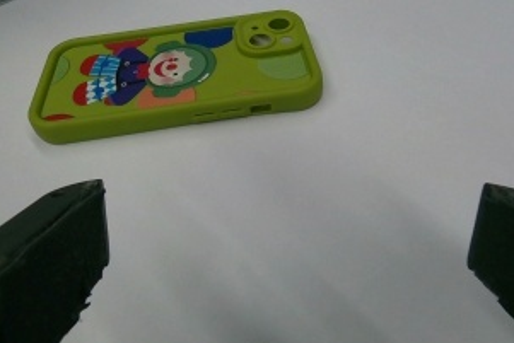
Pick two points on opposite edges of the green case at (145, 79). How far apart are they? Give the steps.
Real size: about 15.1 cm
Endpoints: (35, 95), (315, 56)
Size in pixels = sqrt((315 - 35)^2 + (95 - 56)^2) = 283 px
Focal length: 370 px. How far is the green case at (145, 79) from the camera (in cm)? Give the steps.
Distance from the camera = focal length * real size / size in pixels = 370 * 15.1 / 283 = 19.7 cm
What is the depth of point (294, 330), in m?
0.129
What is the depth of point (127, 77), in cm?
20.3
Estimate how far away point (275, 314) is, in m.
0.132
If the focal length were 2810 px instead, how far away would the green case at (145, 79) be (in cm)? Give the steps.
Distance from the camera = focal length * real size / size in pixels = 2810 * 15.1 / 283 = 149.9 cm
